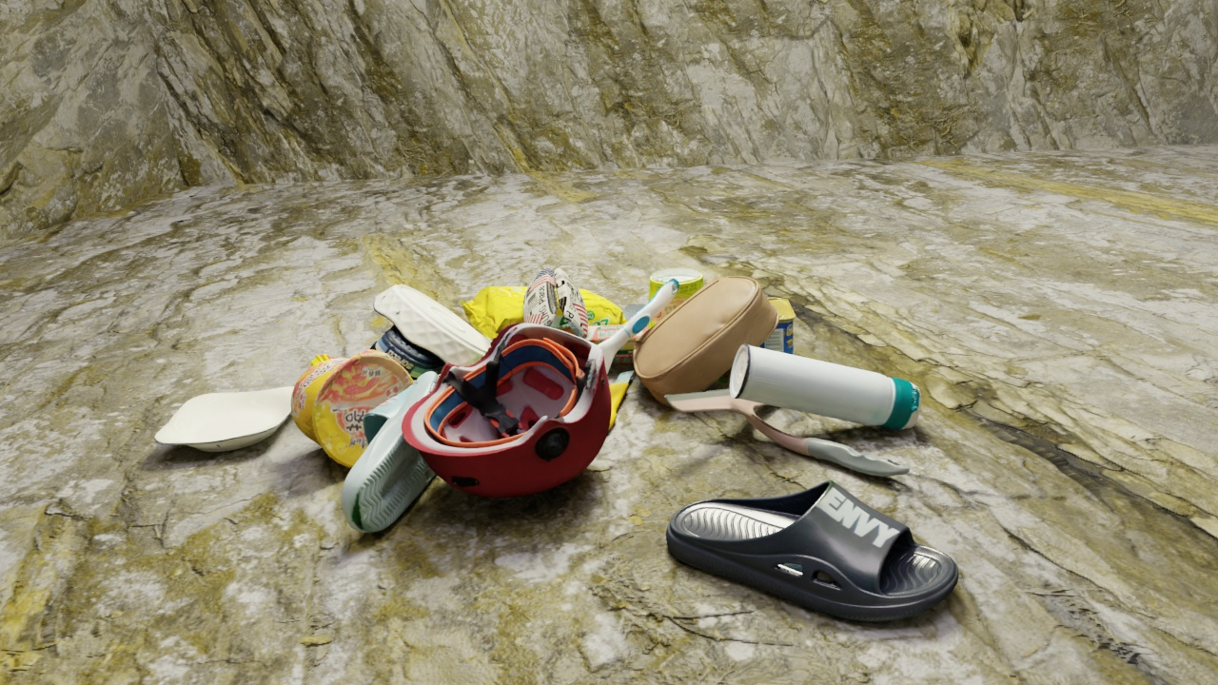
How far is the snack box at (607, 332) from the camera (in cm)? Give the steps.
Edge pixels: (589, 333), (644, 333)
True size across the line of sight ~ 8.2 cm
Apparent size = 644 - 589 = 55 px
Focal length ~ 870 px
Distance from the camera = focal length * true size / apparent size = 870 * 8.2 / 55 = 129.7 cm
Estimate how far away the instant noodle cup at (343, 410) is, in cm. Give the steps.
Edge pixels: (386, 353), (320, 446)
True size across the line of sight ~ 14.2 cm
Apparent size = sqrt((386 - 320)**2 + (446 - 353)**2) = 114 px
Distance from the camera = focal length * true size / apparent size = 870 * 14.2 / 114 = 108.4 cm
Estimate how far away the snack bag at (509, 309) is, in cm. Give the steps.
Edge pixels: (469, 322), (619, 306)
True size across the line of sight ~ 24.2 cm
Apparent size = sqrt((619 - 469)**2 + (322 - 306)**2) = 151 px
Distance from the camera = focal length * true size / apparent size = 870 * 24.2 / 151 = 139.4 cm
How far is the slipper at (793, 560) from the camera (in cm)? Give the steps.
Edge pixels: (684, 507), (943, 599)
True size across the line of sight ~ 24.8 cm
Apparent size = sqrt((943 - 684)**2 + (599 - 507)**2) = 275 px
Distance from the camera = focal length * true size / apparent size = 870 * 24.8 / 275 = 78.5 cm
